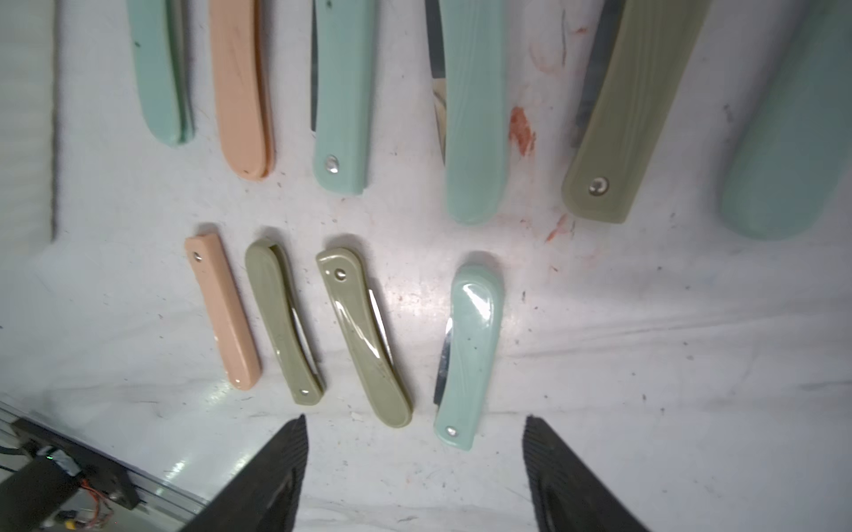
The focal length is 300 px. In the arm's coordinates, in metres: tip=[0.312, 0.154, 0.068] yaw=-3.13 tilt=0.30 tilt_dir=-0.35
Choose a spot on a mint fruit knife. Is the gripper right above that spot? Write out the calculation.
Mint fruit knife: pixel (472, 345)
Going straight down, the gripper lands at: (445, 342)
Offset right in the picture ≈ 0.012 m
Offset up in the picture ≈ 0.005 m
Picture right, in the arm's axes = (cos(yaw), sin(yaw)) = (cos(-3.13), sin(-3.13)) = (-1.000, -0.012)
Picture up, in the arm's axes = (-sin(yaw), cos(yaw)) = (0.012, -1.000)
Move = offset right × picture right + offset up × picture up = 0.012 × (-1.000, -0.012) + 0.005 × (0.012, -1.000) = (-0.012, -0.005) m
Target = tip + move = (0.312, 0.154) + (-0.012, -0.005) = (0.300, 0.149) m
Distance to move = √((-0.012)² + (-0.005)²) = 0.013 m
Lined up (within 0.02 m)? 0.013 < 0.02, so yes
